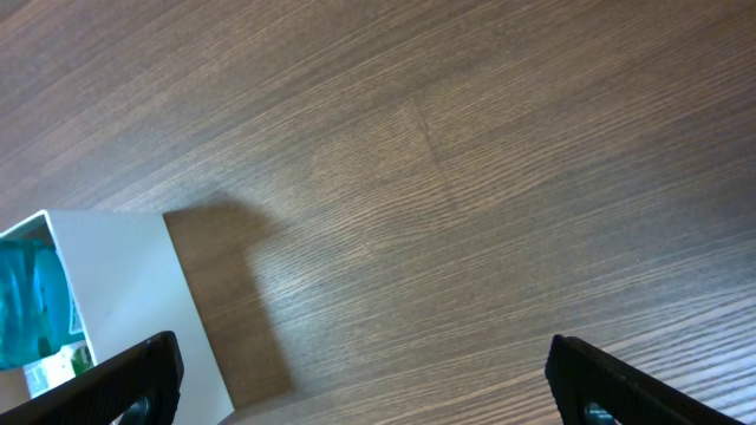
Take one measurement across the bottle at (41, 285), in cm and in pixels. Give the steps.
True size ~ 7.2 cm
Opposite edges: (41, 241), (41, 357)
Size in the image = 357 - 241 = 116 px
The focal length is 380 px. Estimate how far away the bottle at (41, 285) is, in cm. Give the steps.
Distance from the camera = focal length * true size / size in the image = 380 * 7.2 / 116 = 23.6 cm
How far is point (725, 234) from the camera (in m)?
0.250
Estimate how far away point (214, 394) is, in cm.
31.0
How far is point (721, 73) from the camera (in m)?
0.254
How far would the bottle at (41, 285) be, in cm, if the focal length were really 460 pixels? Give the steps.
Distance from the camera = focal length * true size / size in the image = 460 * 7.2 / 116 = 28.6 cm
